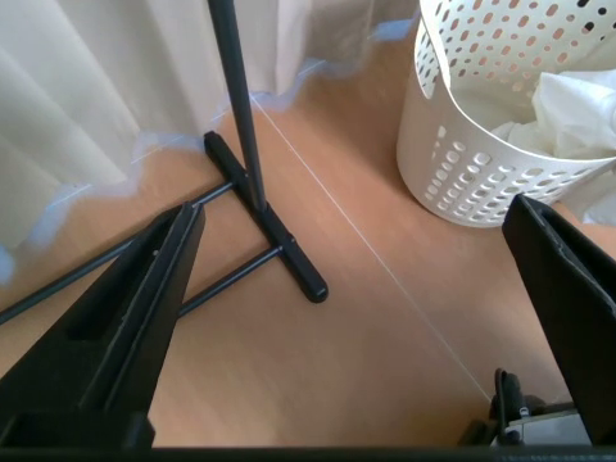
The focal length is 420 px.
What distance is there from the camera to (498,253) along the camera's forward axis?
0.841 meters

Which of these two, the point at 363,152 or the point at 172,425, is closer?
the point at 172,425

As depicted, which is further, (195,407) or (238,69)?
(195,407)

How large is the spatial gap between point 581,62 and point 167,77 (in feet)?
2.488

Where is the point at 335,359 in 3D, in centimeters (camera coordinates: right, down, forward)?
(5.1, 23.4, 76.1)

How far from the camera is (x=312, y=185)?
889 millimetres

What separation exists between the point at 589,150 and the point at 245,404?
26.49 inches

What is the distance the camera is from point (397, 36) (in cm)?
102.5

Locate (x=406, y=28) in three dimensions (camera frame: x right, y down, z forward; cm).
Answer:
(24.5, -50.4, 103.5)

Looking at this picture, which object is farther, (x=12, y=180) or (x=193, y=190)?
(x=193, y=190)

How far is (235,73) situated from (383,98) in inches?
22.85

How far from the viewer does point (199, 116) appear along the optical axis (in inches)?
32.63

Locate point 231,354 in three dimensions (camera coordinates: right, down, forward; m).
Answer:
(-0.137, 0.223, 0.762)

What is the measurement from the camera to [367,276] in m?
0.819

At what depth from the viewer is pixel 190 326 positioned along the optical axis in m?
0.779

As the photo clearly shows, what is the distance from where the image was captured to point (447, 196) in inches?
29.60

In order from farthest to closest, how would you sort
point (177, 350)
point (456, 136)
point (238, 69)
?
1. point (177, 350)
2. point (456, 136)
3. point (238, 69)

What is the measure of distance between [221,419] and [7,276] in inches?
19.12

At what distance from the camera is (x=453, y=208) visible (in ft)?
2.559

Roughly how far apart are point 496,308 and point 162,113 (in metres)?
0.743

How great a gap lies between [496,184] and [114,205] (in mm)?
717

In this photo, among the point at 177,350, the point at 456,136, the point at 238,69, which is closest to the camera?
the point at 238,69

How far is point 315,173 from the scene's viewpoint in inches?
35.41
